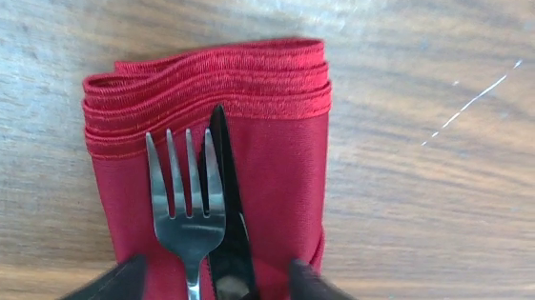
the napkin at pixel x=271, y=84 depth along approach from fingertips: 22 mm.
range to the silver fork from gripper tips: 20 mm.
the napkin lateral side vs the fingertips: Right.
